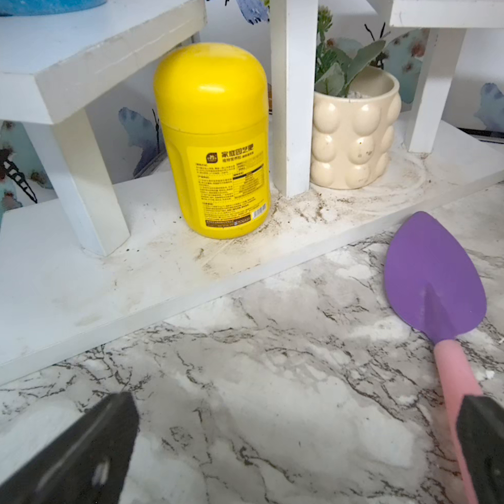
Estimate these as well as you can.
(1) Please tell me the depth of the yellow bottle at column 211, row 84 as seen from the camera.
(A) 9.8cm (B) 20.1cm (C) 83.7cm (D) 41.0cm
Solution: B
(2) Can the hand, opened 10cm, get around the yellow bottle at column 211, row 84?
(A) Yes (B) No
Solution: A
